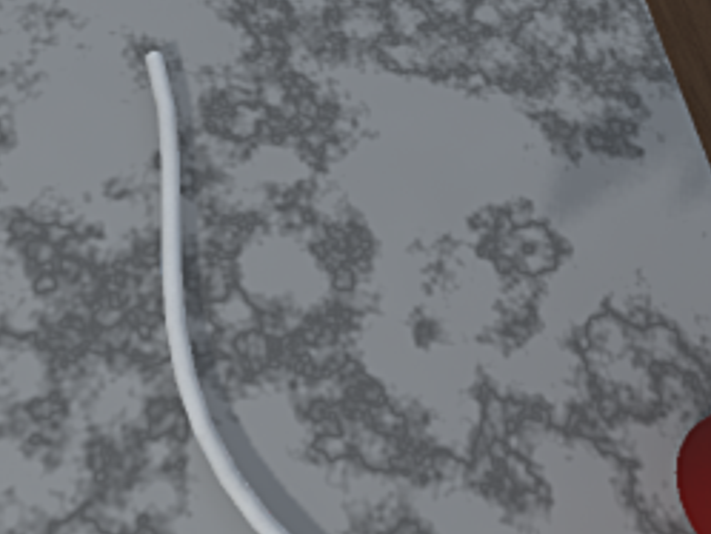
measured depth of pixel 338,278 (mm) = 269
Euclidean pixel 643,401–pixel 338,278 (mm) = 98
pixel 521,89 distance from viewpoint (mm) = 314
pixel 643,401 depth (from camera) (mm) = 283
